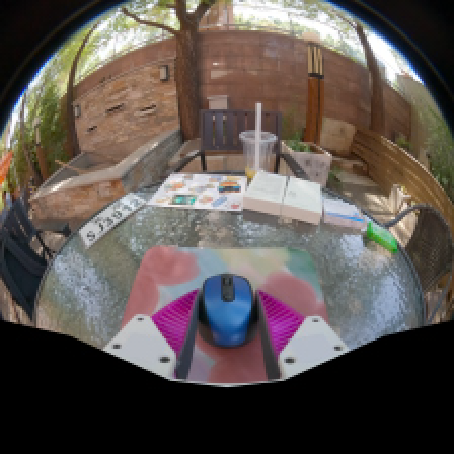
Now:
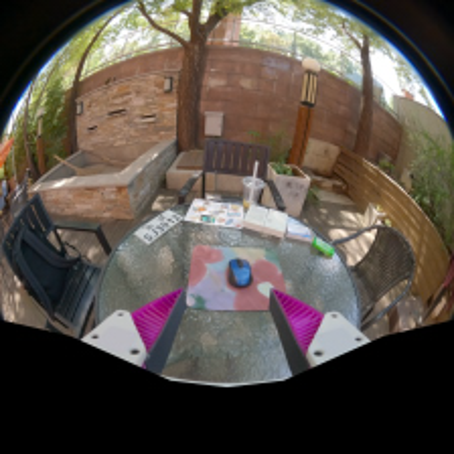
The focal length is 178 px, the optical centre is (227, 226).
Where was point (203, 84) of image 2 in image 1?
[202, 69]
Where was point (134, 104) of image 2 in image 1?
[132, 98]
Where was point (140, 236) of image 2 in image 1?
[84, 234]
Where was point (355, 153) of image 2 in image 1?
[372, 130]
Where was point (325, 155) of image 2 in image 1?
[341, 134]
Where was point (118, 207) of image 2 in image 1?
hidden
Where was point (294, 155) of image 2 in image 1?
[310, 131]
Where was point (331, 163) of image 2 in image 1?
[348, 142]
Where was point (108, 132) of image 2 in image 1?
[108, 130]
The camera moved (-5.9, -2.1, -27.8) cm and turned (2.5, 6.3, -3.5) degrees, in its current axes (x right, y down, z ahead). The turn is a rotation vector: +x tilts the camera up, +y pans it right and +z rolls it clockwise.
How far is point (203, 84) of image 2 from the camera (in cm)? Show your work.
Match in image 1: (202, 69)
Lens distortion: too large to triangulate
Depth by eye ≈ 235.9 cm
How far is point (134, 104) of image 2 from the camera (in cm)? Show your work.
Match in image 1: (132, 98)
Lens distortion: too large to triangulate
Depth by eye ≈ 227.7 cm
